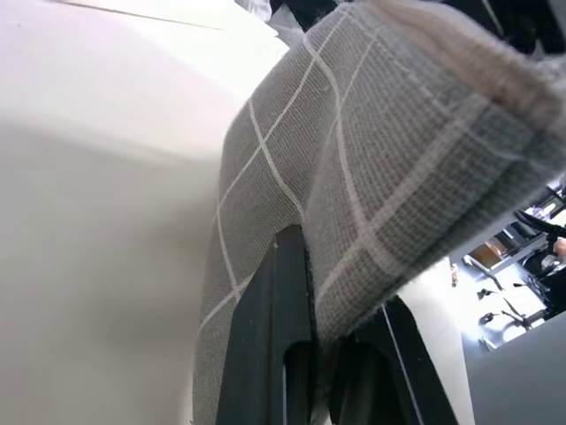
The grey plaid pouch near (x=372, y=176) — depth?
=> 2.4 inches
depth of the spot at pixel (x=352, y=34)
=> 3.6 inches
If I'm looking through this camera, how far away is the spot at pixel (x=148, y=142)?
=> 7.8 inches
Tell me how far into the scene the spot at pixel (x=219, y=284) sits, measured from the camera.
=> 4.5 inches
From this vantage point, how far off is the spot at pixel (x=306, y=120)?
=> 4.1 inches
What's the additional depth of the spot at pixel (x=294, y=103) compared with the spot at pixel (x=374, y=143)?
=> 2.0 inches
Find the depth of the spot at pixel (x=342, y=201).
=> 2.5 inches
